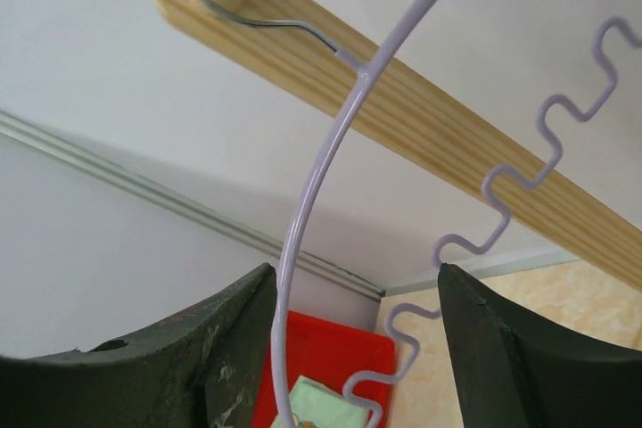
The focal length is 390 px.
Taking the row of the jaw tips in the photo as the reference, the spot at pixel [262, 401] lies below it.
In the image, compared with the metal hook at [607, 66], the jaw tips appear lower.
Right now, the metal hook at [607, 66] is 33.2 cm from the gripper tips.
